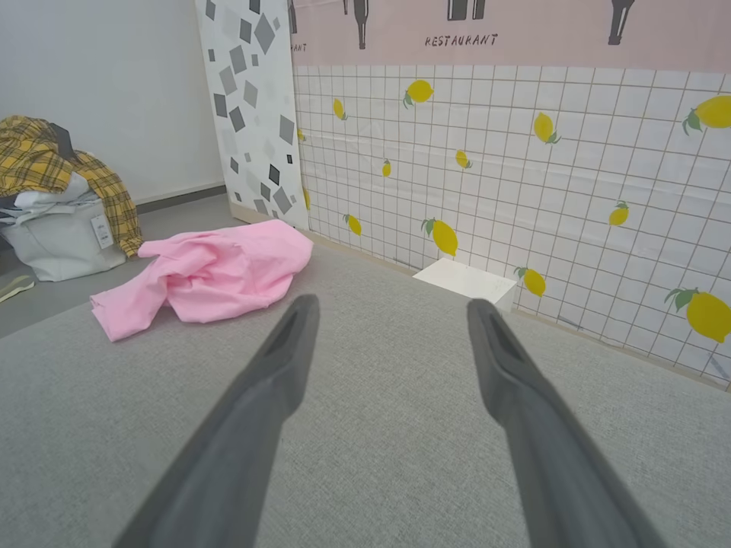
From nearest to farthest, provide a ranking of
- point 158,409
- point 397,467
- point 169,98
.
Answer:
point 397,467, point 158,409, point 169,98

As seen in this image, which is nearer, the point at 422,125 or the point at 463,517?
the point at 463,517

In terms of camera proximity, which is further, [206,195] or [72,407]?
[206,195]

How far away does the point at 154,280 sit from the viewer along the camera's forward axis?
0.38 meters

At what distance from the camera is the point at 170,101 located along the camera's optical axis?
1.75m

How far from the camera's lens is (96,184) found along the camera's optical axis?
1284mm

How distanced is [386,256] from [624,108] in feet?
2.31

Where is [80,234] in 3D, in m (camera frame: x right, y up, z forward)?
(-0.926, 0.128, 1.239)

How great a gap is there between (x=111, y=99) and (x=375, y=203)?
4.301 ft

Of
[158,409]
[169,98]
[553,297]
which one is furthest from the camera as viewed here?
[169,98]

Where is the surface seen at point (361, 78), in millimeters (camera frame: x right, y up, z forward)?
(-9, 516, 984)

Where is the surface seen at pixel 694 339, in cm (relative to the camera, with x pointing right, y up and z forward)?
(63.8, -12.8, 69.2)

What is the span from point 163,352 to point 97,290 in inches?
43.39

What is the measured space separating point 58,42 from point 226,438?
198.6 centimetres

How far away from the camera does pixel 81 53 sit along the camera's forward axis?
4.833ft

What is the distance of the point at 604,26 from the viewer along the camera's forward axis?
24.30 inches

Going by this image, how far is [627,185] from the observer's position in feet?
2.23

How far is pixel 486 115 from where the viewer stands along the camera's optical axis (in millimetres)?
807

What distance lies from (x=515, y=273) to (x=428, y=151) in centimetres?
37.2

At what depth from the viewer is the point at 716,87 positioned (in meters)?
0.55

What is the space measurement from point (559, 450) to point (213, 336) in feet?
1.22

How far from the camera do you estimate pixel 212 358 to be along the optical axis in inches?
14.01

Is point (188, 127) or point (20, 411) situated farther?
point (188, 127)
